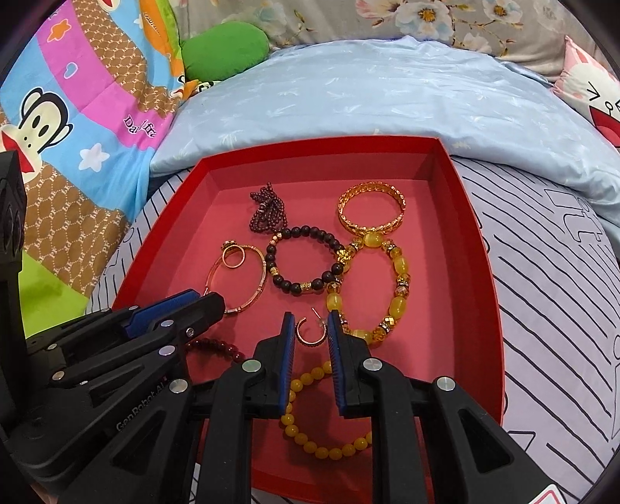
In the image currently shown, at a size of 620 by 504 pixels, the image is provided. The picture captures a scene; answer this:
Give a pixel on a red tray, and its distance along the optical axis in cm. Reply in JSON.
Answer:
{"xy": [480, 248], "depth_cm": 10.2}

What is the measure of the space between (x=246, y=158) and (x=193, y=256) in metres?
0.108

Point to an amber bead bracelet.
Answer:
(368,287)

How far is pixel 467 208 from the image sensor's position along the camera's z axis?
119mm

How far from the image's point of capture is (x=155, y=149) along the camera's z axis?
324 mm

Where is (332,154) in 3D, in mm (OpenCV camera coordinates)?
(19, -95, 200)

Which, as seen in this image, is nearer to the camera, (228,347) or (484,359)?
(484,359)

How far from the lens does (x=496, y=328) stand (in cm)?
7.8

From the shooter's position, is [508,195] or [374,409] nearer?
[374,409]

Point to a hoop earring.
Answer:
(308, 333)

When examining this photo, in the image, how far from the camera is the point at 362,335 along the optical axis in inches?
5.18

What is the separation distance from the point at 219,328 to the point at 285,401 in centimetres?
10.9

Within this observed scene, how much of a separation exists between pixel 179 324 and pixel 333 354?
0.246ft

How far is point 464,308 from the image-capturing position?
118 millimetres

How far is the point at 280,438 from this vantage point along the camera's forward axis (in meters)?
0.110

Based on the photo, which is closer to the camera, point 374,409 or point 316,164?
point 374,409

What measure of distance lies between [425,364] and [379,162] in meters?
0.167

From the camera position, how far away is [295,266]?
17.7 centimetres

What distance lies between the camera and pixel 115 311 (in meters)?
0.109

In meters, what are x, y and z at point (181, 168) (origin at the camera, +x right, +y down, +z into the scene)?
(-0.199, -0.142, 0.309)
